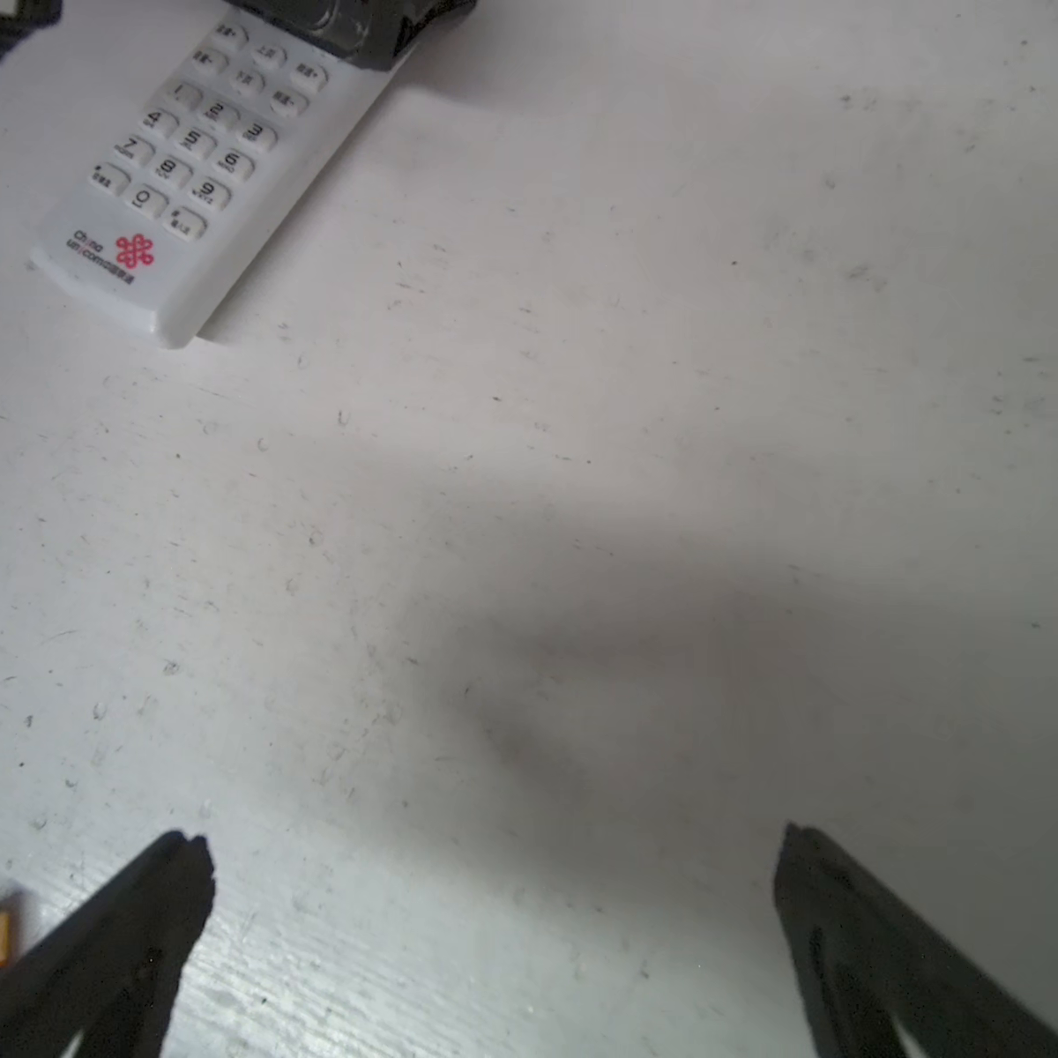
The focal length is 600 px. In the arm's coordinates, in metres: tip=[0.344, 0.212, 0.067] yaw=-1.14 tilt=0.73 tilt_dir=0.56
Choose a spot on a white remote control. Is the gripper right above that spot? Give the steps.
White remote control: at (187, 196)
Where the gripper would land: (511, 797)
Error right in the picture ≈ -0.090 m
Error up in the picture ≈ 0.152 m
Picture right, in the arm's axes = (cos(yaw), sin(yaw)) = (cos(-1.14), sin(-1.14)) = (0.418, -0.909)
Picture up, in the arm's axes = (-sin(yaw), cos(yaw)) = (0.909, 0.418)
Move = error right × picture right + error up × picture up = -0.090 × (0.418, -0.909) + 0.152 × (0.909, 0.418) = (0.101, 0.145) m
Target = tip + move = (0.344, 0.212) + (0.101, 0.145) = (0.445, 0.357) m
Distance to move = √(0.101² + 0.145²) = 0.177 m
Lined up (within 0.02 m)? 0.177 ≥ 0.02, so no
